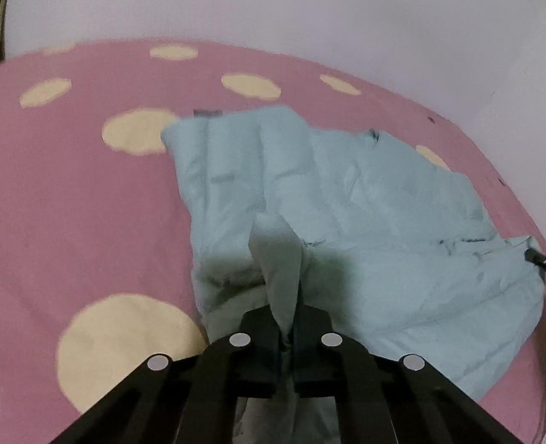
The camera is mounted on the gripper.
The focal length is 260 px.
Work out how far pixel 333,151 is from the camera's viewpoint. (Unit: cm)
26.9
distance from the quilted jacket located at 354,205 to pixel 112,349 (cm)?
22.4
Where along the depth axis is pixel 307,140, counting from the camera (cm)?
27.2
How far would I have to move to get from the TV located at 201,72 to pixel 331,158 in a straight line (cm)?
TV not visible.
